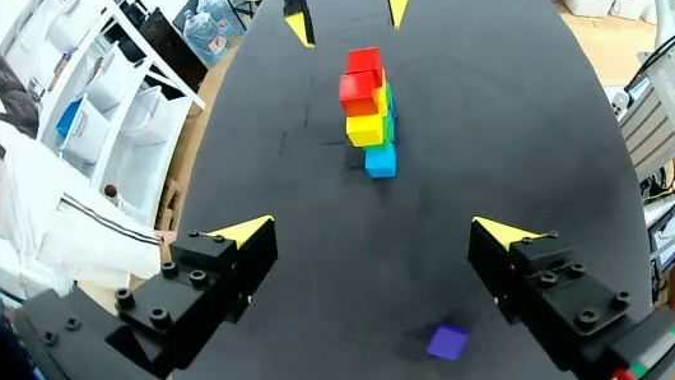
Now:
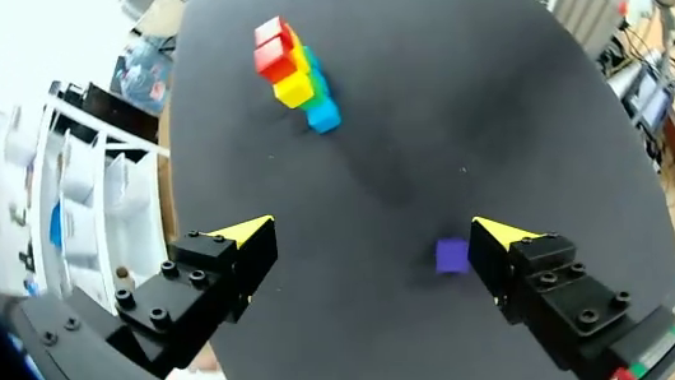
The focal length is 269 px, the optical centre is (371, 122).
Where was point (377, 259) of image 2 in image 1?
[375, 315]
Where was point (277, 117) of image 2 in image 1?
[332, 141]
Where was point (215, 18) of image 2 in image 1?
hidden
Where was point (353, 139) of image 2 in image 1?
[400, 196]
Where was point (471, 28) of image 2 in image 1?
[549, 129]
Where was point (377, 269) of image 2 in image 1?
[371, 323]
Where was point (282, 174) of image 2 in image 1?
[316, 197]
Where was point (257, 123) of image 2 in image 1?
[310, 136]
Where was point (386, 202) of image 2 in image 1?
[407, 268]
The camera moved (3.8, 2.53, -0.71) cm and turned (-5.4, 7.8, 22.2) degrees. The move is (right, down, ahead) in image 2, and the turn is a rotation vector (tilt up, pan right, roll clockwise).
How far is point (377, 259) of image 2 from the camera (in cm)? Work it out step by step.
In image 1: (375, 315)
Lens distortion: too large to triangulate
Depth ≈ 26.0 cm
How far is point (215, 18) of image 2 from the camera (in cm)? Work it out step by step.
In image 1: hidden, so can't triangulate
Depth ≈ 51.7 cm
